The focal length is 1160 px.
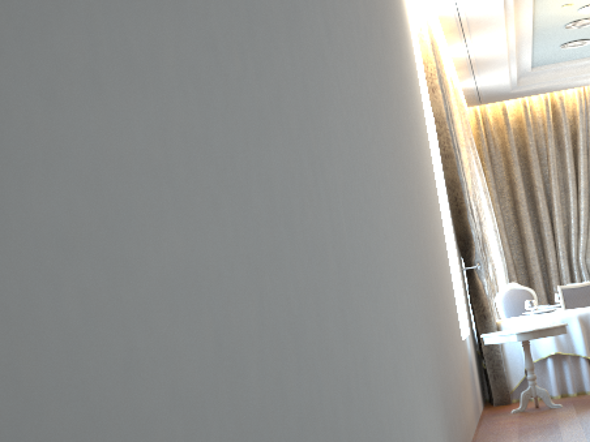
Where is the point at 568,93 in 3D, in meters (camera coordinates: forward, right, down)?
(18.24, 4.27, -2.01)

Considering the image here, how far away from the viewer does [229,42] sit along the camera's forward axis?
2.96 meters

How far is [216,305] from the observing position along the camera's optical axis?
7.93ft

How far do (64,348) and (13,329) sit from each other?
16cm

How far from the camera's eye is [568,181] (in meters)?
17.9

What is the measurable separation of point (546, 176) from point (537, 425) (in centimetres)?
893

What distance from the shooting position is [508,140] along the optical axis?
18.2 meters

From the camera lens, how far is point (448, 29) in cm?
1273

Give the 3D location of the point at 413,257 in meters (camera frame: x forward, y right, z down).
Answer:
(7.06, 0.71, 0.22)

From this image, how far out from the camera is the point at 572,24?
573 inches

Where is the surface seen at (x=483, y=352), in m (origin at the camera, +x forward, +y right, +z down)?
(12.17, 1.95, 1.37)

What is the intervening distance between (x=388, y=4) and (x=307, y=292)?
17.8 ft

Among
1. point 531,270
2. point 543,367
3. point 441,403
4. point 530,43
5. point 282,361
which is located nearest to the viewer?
point 282,361

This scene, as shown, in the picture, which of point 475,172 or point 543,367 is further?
point 475,172

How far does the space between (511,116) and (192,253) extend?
54.4 ft

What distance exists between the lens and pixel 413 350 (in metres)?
6.16

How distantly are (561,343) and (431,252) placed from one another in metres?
3.89

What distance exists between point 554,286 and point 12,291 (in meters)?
17.0

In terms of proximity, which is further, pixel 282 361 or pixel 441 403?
pixel 441 403

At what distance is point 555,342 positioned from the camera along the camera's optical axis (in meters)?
11.9

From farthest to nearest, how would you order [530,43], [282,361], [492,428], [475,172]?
[475,172], [530,43], [492,428], [282,361]

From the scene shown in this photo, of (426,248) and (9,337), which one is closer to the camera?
(9,337)

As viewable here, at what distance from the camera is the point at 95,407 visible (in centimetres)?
168
